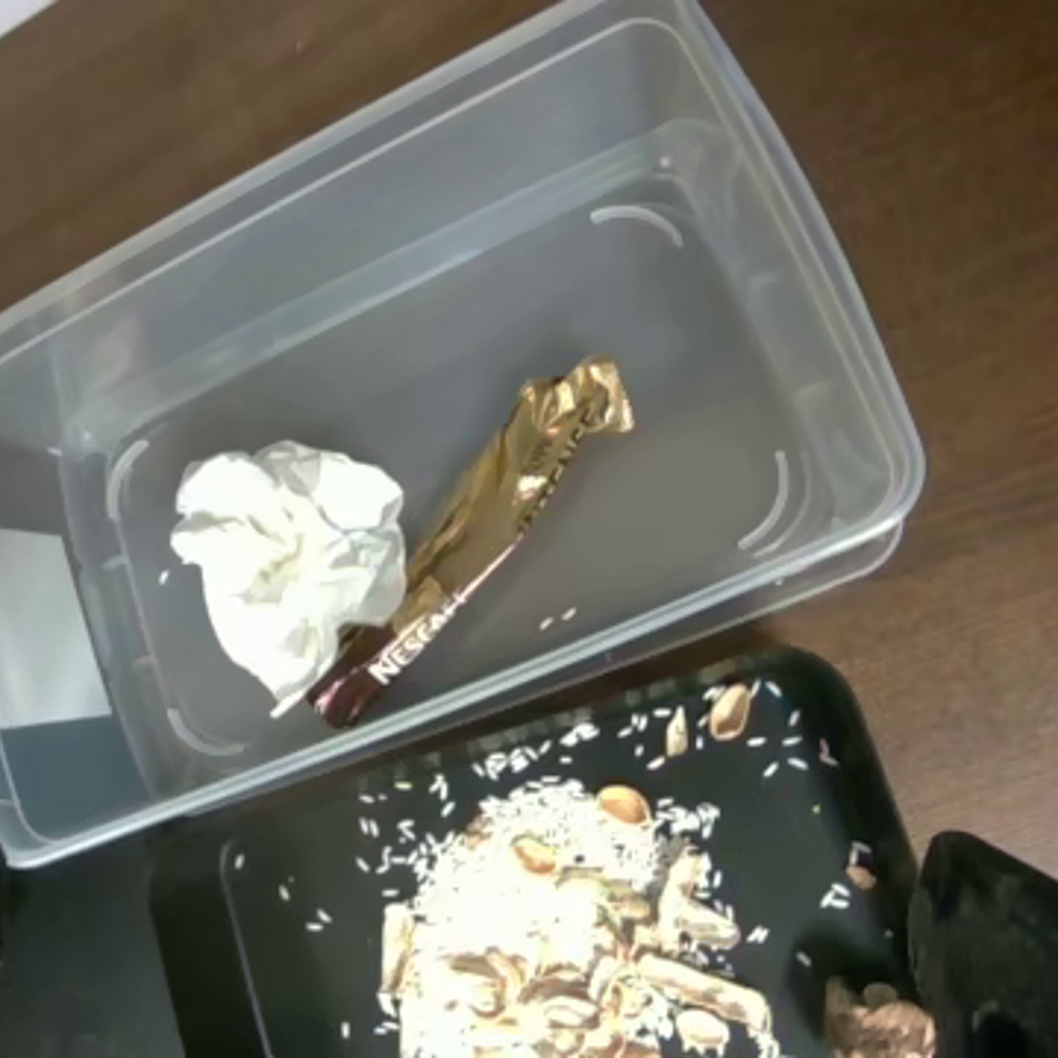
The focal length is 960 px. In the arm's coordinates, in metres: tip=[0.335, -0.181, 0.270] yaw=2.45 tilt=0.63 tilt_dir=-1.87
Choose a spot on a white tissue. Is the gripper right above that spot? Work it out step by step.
White tissue: pixel (289, 533)
Going straight down, the gripper lands at: (650, 724)
Offset right in the picture ≈ -0.127 m
Offset up in the picture ≈ 0.069 m
Picture right, in the arm's axes = (cos(yaw), sin(yaw)) = (cos(2.45), sin(2.45)) = (-0.770, 0.638)
Picture up, in the arm's axes = (-sin(yaw), cos(yaw)) = (-0.638, -0.770)
Move = offset right × picture right + offset up × picture up = -0.127 × (-0.770, 0.638) + 0.069 × (-0.638, -0.770) = (0.054, -0.134) m
Goal = tip + move = (0.335, -0.181) + (0.054, -0.134) = (0.389, -0.315) m
Distance to move = √(0.054² + (-0.134)²) = 0.144 m
Lined up (within 0.02 m)? 0.144 ≥ 0.02, so no
